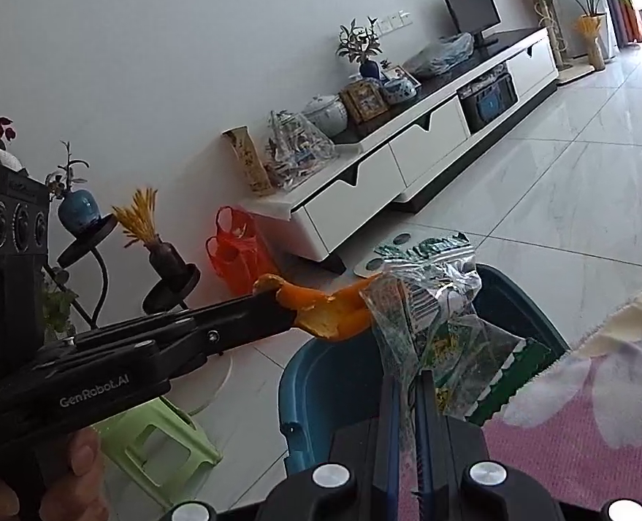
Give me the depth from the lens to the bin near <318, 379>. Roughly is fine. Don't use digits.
thirty-four centimetres
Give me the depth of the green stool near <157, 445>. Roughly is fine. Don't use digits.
one hundred thirty-six centimetres
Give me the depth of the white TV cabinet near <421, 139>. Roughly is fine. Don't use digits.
one hundred seventy-one centimetres
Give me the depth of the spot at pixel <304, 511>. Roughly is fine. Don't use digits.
seven centimetres
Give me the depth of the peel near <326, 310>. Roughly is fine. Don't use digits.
twenty centimetres
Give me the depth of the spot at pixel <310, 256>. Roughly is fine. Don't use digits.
one hundred sixty centimetres
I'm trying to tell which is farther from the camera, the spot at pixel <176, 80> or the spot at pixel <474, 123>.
the spot at pixel <474, 123>
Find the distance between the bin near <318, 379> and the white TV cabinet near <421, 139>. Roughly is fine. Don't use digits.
one hundred fifty-three centimetres
